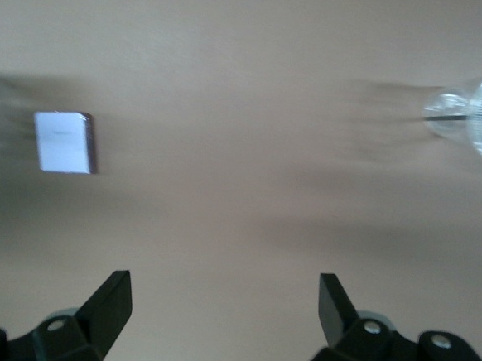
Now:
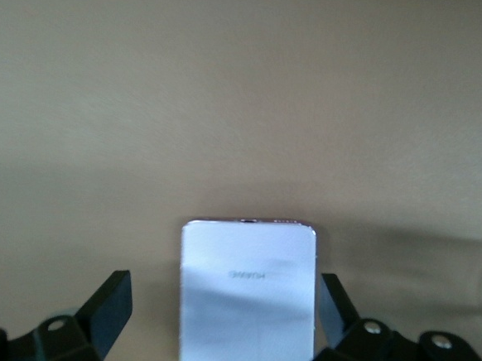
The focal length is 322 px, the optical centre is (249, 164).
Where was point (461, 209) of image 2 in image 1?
[413, 71]
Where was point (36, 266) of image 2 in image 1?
[212, 109]
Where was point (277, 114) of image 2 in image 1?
[324, 28]
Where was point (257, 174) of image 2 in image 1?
[315, 59]
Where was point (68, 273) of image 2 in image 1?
[227, 111]
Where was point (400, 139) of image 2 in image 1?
[384, 37]
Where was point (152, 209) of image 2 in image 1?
[265, 79]
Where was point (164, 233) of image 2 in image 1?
[271, 90]
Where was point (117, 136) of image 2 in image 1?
[246, 44]
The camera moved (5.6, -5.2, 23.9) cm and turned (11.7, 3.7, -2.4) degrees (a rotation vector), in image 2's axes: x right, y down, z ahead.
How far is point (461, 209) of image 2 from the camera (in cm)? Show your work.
In image 1: (413, 71)
Lens distortion: small
With the camera's turn undone = (413, 71) rotated by (-11.7, -3.7, 2.4) degrees = (385, 147)
Shift in x = 385 − 461 = -76 px
Pixels from centre = 385 − 249 = 136 px
Depth = (focal length × move right − pixels from centre × move ahead) / shift = (322 × 5.6 − 136 × 23.9) / (-76) = (1803.2 − 3250.4) / (-76) = -1447.2 / (-76) = 19.0 cm
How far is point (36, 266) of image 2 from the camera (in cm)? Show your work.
In image 1: (212, 109)
Lens distortion: small
With the camera's turn undone = (212, 109) rotated by (-11.7, -3.7, 2.4) degrees = (192, 173)
Shift in x = 192 − 36 = 156 px
Pixels from centre = 192 − 249 = -57 px
Depth = (focal length × move right − pixels from centre × move ahead) / shift = (322 × 5.6 − (-57) × 23.9) / 156 = (1803.2 − (-1362.3)) / 156 = 3165.5 / 156 = 20.3 cm
